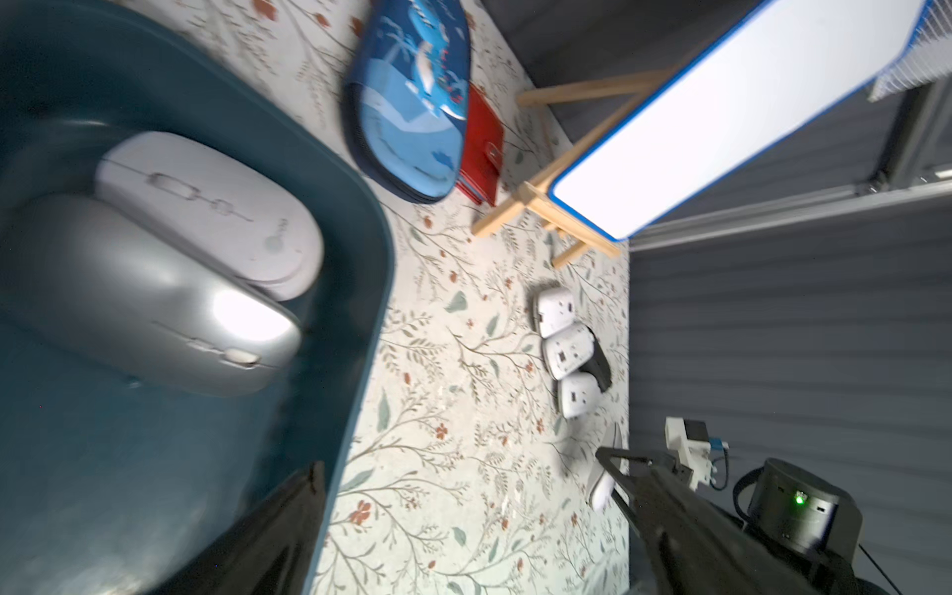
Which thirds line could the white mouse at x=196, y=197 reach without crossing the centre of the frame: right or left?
left

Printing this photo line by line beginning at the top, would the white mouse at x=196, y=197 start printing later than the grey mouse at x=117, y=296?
no

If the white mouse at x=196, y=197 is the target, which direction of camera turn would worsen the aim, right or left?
right

